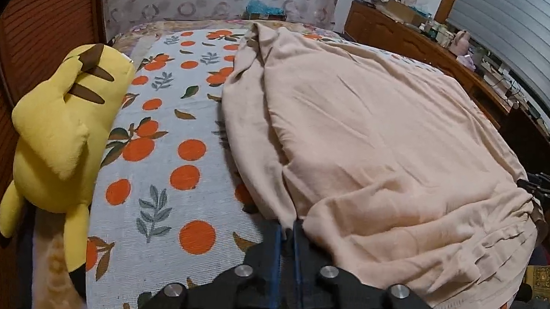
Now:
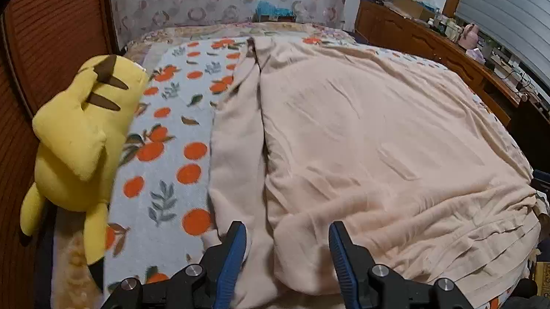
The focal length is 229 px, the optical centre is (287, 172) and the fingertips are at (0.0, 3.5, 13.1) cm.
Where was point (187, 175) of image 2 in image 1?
[182, 179]
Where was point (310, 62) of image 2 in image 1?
[315, 56]
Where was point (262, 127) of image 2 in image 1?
[269, 119]
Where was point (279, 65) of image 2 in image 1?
[282, 56]
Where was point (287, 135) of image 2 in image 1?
[298, 127]
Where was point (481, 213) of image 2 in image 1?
[489, 219]
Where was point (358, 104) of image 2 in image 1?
[368, 101]
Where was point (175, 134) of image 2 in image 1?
[167, 130]
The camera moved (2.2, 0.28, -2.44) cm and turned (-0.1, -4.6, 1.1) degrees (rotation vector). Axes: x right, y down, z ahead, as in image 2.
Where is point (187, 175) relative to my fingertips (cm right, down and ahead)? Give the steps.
Same point in image 1: (182, 179)
Lens distortion: small
Corrected for the turn = (182, 179) rotated by (0.1, 4.6, -1.1) degrees = (204, 180)
Shift in x = 204 - 187 = 17 px
Pixels from centre = 204 - 287 = -83 px
Depth = (focal length * move right - pixels from centre * move ahead) / shift = (229 * 2.2 - (-83) * (-2.44)) / 17 = (503.8 - 202.52) / 17 = 301.28 / 17 = 17.7 cm
Right of the camera ~ -8.3 cm
Down from the camera ~ 0.2 cm
From the fingertips = (right, down, depth) - fingertips = (-8.3, 0.2, 17.7) - (0.0, 3.5, 13.1) = (-8.3, -3.3, 4.6) cm
Between the fingers? no
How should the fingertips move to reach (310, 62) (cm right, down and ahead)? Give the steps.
Same point in image 1: (315, 56)
Lens distortion: noticeable, but triangulation still works here
Corrected for the turn = (315, 56) rotated by (0.1, 4.6, -1.1) degrees = (332, 53)
Shift in x = 332 - 310 = 22 px
Pixels from centre = 332 - 287 = 45 px
Depth = (focal length * move right - pixels from centre * move ahead) / shift = (229 * 2.2 - 45 * (-2.44)) / 22 = (503.8 - (-109.8)) / 22 = 613.6 / 22 = 27.9 cm
Right of the camera ~ 3.0 cm
Down from the camera ~ -14.7 cm
From the fingertips = (right, down, depth) - fingertips = (3.0, -14.7, 27.9) - (0.0, 3.5, 13.1) = (3.0, -18.2, 14.8) cm
Between the fingers? no
